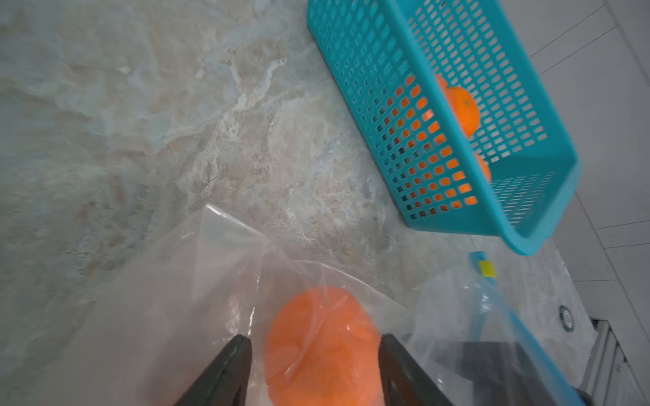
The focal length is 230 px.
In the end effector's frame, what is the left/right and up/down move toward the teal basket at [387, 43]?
right by 5.9 cm, up by 12.0 cm

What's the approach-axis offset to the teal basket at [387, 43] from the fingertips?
17.1 cm

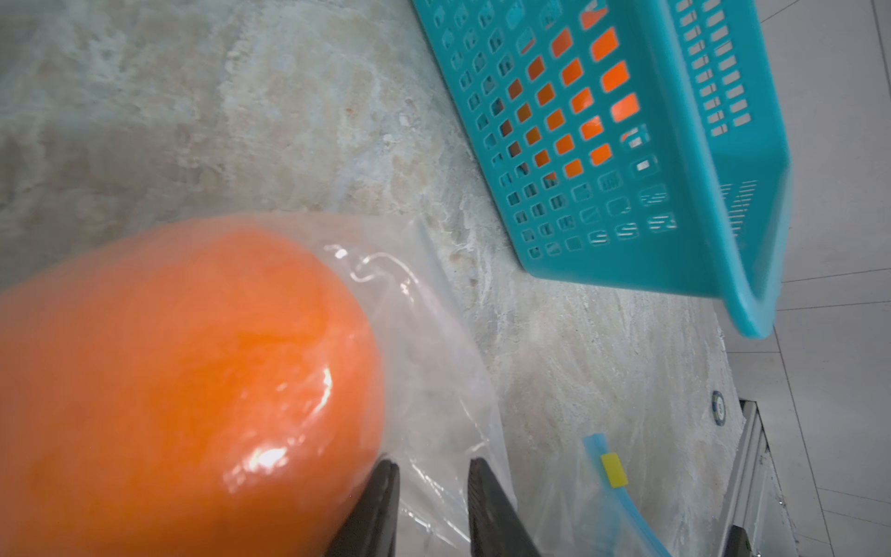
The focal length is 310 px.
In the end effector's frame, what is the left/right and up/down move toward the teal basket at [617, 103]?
right by 6.6 cm, up by 9.3 cm

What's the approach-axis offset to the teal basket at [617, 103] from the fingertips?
6.7 cm

